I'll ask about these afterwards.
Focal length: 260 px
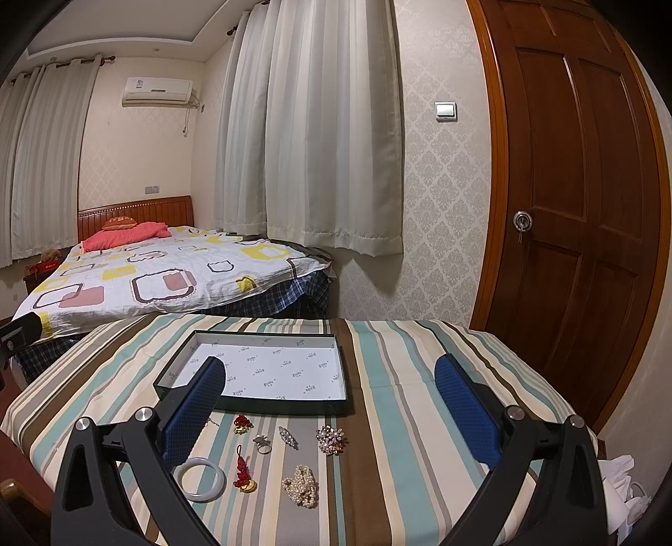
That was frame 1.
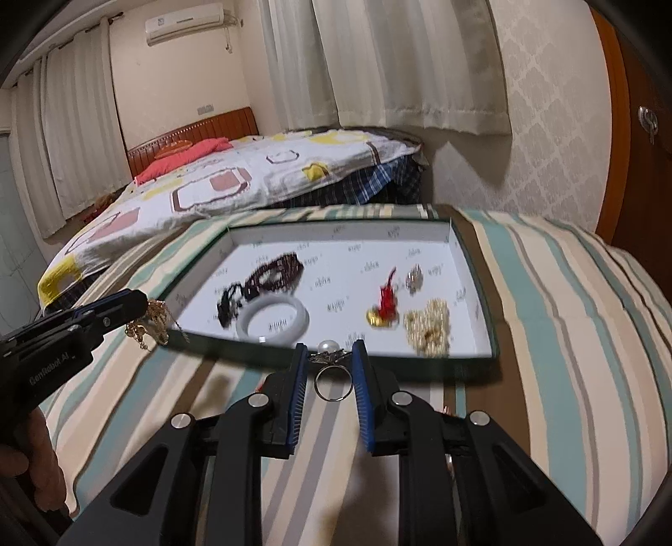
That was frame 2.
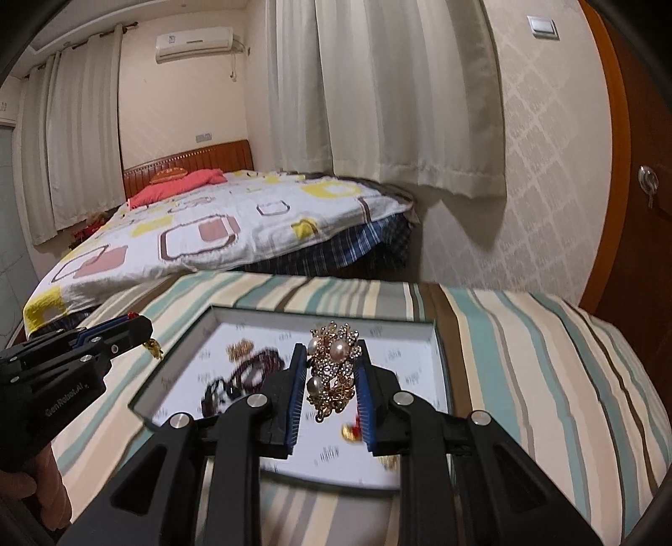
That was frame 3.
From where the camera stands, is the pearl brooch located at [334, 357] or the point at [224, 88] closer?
pearl brooch located at [334, 357]
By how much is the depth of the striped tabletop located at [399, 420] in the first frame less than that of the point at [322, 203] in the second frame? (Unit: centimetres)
46.3
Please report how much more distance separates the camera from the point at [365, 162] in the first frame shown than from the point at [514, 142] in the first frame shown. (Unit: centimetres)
30.8
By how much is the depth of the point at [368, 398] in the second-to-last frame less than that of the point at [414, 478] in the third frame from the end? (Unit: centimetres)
17.2
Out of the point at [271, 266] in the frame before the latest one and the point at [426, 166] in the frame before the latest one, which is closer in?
point at [271, 266] in the frame before the latest one
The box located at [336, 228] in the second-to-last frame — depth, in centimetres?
34.1
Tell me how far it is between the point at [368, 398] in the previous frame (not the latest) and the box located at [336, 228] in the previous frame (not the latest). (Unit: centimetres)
28.5
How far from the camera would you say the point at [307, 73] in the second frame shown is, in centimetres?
98.5
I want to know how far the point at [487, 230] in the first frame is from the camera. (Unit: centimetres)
77.5
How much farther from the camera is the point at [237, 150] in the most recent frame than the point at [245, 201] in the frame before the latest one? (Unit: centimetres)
164.5
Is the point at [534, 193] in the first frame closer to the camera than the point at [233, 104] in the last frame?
yep
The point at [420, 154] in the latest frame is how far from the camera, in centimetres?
78.6
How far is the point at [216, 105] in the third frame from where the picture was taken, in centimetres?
201.9
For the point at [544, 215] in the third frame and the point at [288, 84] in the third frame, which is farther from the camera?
point at [288, 84] in the third frame
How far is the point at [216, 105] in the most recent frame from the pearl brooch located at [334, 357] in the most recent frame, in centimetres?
296.5
